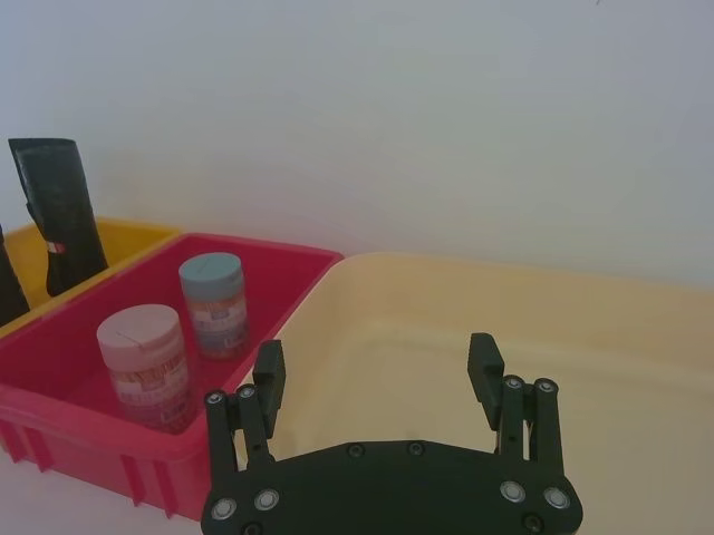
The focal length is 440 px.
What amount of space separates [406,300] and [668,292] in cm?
20.7

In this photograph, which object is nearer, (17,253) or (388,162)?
(388,162)

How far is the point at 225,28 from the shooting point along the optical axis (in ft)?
1.275

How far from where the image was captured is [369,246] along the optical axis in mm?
444

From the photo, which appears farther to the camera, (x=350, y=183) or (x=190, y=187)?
(x=190, y=187)

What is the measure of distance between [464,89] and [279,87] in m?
0.166

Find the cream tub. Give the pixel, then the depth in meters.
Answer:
(537, 323), 0.375 meters

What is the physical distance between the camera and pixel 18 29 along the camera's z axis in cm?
44.8

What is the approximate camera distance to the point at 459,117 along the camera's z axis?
362mm

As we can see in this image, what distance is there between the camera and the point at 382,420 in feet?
1.055

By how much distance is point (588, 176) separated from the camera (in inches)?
13.73

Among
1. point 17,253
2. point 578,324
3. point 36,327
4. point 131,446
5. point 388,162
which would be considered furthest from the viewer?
point 17,253

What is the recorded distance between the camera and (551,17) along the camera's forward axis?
1.004 ft

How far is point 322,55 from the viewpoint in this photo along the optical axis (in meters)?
0.375

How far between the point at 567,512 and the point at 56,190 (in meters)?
0.433

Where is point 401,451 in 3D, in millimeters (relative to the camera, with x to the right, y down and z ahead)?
(11, 48, 114)

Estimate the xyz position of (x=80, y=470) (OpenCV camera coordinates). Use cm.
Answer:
(-17.0, 12.5, 26.5)

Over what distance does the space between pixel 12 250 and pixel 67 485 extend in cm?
27.9
